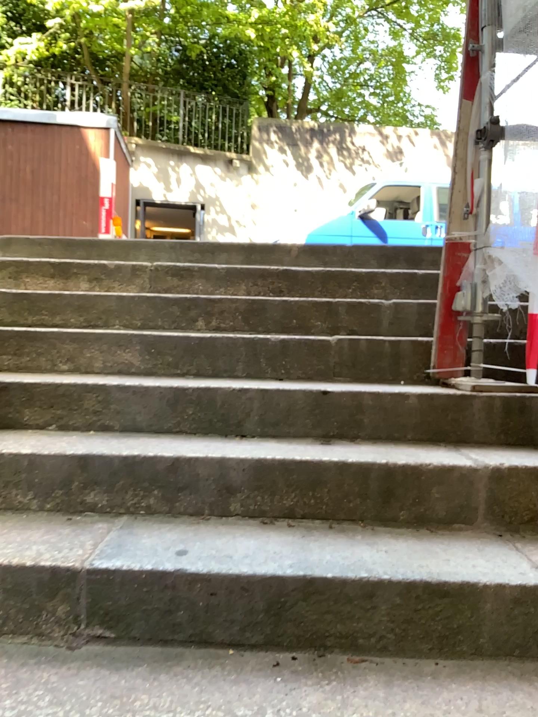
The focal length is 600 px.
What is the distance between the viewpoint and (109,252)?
2.90m

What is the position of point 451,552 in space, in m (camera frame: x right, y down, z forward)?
(0.44, 0.47, 1.45)

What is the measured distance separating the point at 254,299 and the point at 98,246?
863mm

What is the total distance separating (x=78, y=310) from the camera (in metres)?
2.58

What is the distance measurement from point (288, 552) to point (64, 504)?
65cm

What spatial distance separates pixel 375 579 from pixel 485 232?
129cm

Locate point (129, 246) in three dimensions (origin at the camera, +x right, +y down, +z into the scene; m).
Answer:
(-0.69, -0.54, 2.95)

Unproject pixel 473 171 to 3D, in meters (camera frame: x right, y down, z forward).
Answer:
(0.71, -0.65, 2.10)

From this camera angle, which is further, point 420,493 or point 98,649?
point 420,493

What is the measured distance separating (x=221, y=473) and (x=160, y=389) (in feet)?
1.52

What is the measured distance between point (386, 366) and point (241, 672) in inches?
51.6

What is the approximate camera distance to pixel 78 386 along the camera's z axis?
199 centimetres

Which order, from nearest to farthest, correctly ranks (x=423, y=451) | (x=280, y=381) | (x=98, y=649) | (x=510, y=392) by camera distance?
(x=98, y=649) → (x=423, y=451) → (x=510, y=392) → (x=280, y=381)

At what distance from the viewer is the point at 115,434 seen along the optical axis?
1.89 metres

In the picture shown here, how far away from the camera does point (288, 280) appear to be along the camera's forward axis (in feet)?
9.46

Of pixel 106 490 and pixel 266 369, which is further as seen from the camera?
pixel 266 369

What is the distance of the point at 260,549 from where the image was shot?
143 centimetres

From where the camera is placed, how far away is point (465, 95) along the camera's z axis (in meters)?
2.11

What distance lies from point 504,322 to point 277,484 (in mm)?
1130

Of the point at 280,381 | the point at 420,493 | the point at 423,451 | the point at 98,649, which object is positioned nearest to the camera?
the point at 98,649

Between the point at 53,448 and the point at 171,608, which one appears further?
the point at 53,448

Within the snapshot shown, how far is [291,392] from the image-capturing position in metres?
2.00

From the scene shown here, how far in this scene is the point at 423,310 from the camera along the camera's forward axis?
8.46ft
